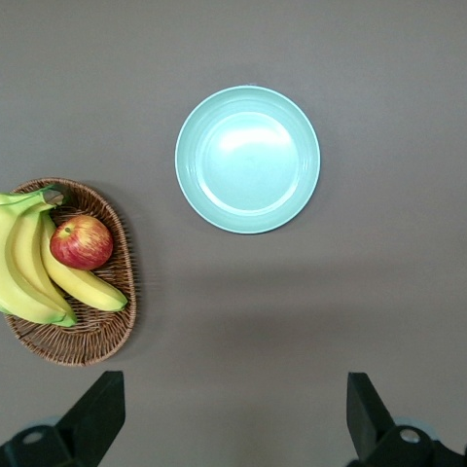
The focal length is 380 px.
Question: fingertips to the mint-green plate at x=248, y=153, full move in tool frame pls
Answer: left 0.008 meters; up 0.148 meters; forward 0.378 meters

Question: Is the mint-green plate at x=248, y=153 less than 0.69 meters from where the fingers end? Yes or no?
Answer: yes

